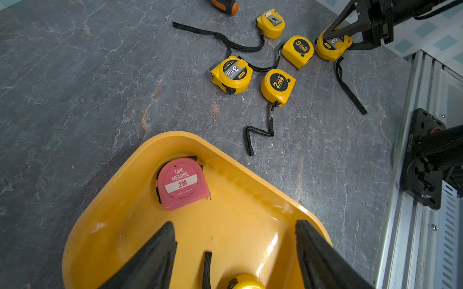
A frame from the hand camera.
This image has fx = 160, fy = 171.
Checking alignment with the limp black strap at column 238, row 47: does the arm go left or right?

right

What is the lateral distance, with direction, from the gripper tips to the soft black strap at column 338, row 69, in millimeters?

234 to the right

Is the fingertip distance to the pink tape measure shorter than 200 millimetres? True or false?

True

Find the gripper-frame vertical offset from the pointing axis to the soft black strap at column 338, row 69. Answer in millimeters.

56 up

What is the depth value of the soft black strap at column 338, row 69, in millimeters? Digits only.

361

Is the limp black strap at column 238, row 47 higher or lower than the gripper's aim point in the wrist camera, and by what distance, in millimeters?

96 up

